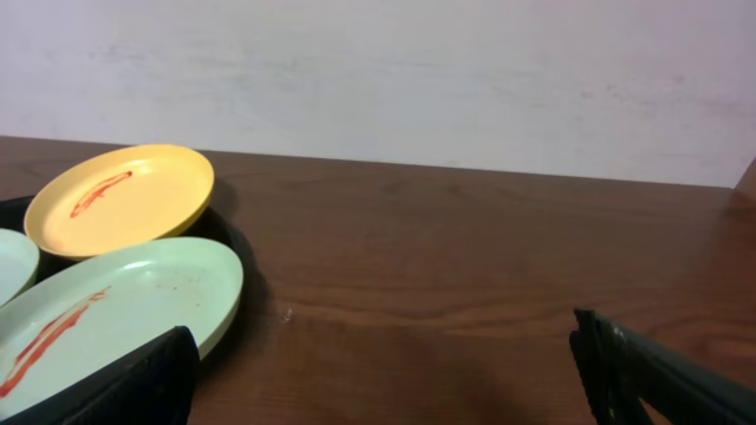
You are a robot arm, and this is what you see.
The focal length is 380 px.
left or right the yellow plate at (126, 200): Left
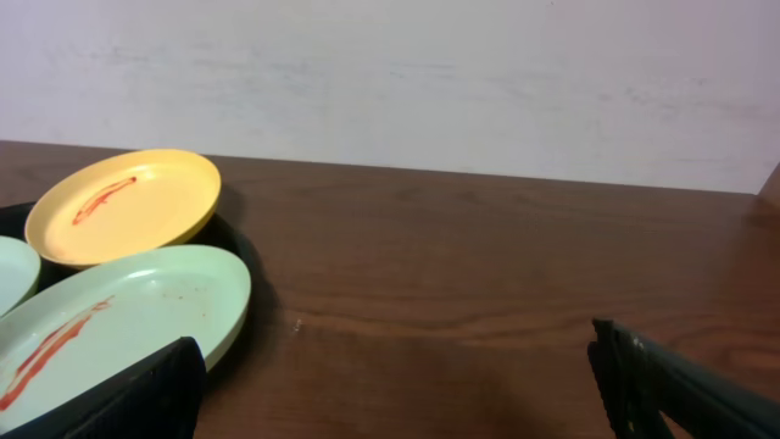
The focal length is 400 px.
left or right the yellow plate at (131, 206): Left
